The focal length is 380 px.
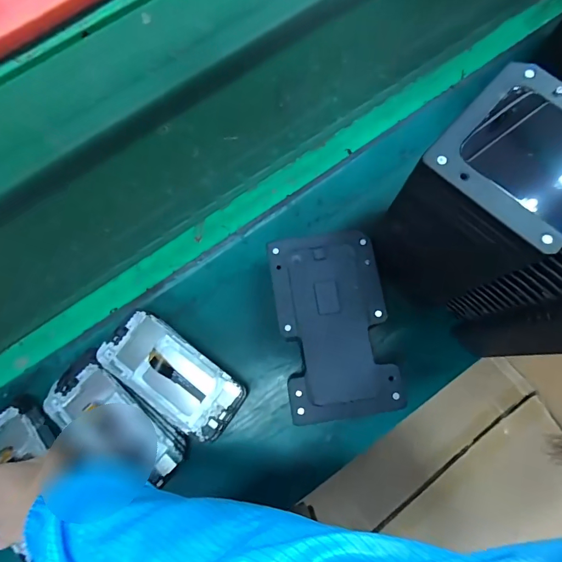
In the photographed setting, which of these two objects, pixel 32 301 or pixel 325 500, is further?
pixel 325 500

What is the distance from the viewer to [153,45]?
22.14 inches

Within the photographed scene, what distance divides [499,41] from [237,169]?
426 millimetres

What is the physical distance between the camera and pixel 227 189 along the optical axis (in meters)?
0.520

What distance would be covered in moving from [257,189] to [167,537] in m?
0.395

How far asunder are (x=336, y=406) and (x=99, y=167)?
0.439m

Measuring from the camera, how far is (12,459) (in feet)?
1.306

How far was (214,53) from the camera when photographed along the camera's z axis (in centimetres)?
56.6

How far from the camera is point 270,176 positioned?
51.8cm

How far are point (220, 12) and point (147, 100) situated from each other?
0.178 meters

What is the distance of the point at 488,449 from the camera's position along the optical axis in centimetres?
57.7

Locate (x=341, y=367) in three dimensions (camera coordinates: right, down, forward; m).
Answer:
(0.061, 0.088, 0.383)

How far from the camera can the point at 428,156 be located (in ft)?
0.841

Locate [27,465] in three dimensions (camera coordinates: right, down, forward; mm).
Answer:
(-255, 186, 381)

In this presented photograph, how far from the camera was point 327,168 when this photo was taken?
51.1cm

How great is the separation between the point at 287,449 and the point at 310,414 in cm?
11.6

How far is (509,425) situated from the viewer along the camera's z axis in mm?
582

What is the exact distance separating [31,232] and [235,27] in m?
0.419

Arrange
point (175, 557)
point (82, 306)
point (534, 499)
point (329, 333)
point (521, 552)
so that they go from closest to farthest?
point (521, 552)
point (175, 557)
point (329, 333)
point (82, 306)
point (534, 499)

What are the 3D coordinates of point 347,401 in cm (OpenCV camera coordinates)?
(6.5, 11.9, 37.5)

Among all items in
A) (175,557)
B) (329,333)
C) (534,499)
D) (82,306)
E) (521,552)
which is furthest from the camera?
(534,499)

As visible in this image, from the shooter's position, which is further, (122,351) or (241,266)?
(241,266)

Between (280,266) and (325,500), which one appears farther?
(325,500)
